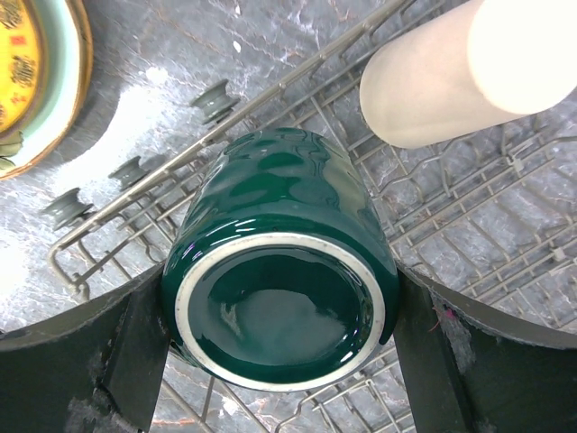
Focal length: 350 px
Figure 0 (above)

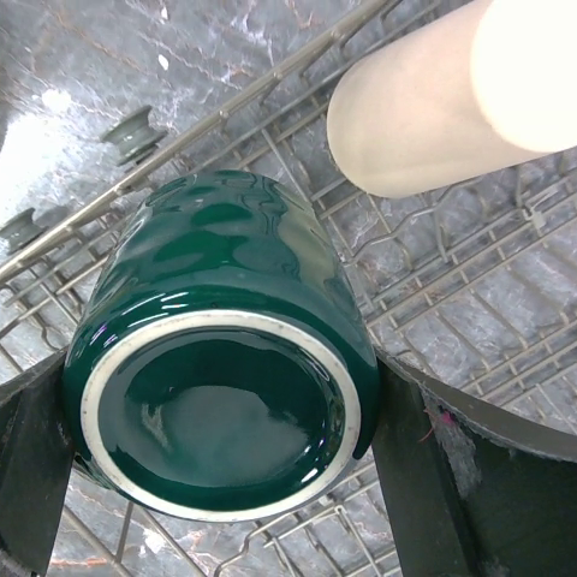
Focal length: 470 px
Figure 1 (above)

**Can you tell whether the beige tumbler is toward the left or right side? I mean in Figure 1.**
right

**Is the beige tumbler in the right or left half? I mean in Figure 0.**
right

